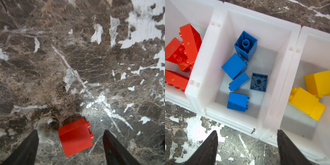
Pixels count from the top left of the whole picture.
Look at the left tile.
claw tip to the untouched red lego @ (75, 137) distance ... 0.03 metres
